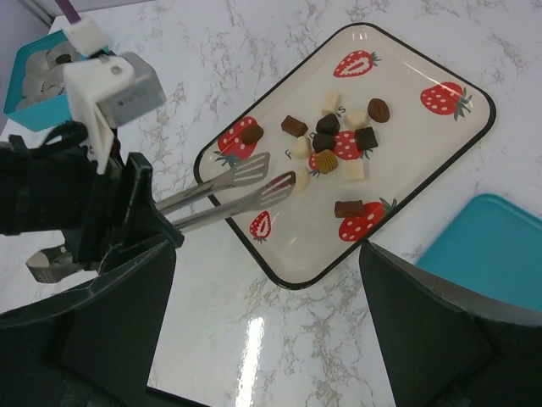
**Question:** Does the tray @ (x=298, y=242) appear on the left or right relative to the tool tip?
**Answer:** right

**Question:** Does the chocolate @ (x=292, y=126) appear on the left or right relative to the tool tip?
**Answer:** right

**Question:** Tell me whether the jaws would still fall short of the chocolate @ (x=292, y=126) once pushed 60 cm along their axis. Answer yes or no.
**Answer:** No

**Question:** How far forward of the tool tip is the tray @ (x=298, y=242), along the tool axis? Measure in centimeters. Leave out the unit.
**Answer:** 16.0

